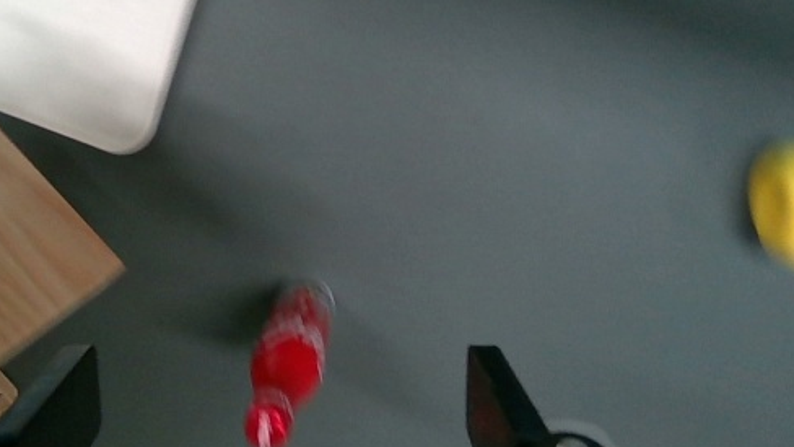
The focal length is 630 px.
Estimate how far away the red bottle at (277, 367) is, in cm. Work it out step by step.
Physical size ≈ 5.2 cm
Opposite edges: (251, 363), (323, 374)
Size in the image = sqrt((323 - 251)^2 + (374 - 363)^2) = 73 px
Depth = focal length * physical size / size in the image = 630 * 5.2 / 73 = 44.9 cm
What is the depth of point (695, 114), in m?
0.50
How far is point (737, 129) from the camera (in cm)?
49.5
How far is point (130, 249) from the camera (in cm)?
56.5
